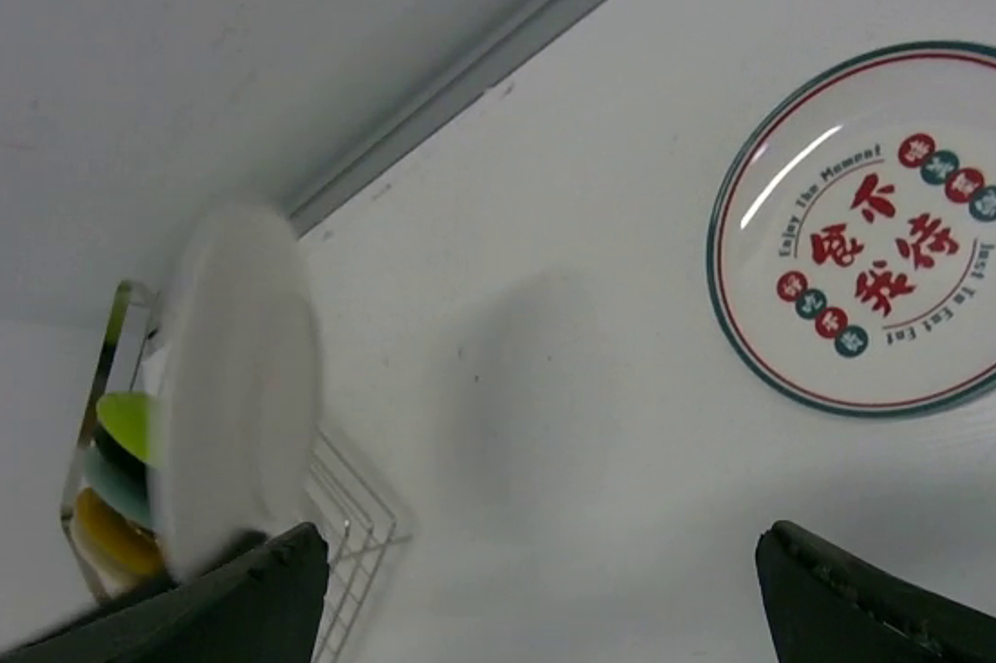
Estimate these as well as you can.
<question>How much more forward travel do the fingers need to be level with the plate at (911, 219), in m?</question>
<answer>About 0.215 m.</answer>
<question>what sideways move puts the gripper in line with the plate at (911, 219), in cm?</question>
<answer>17.8 cm right.</answer>
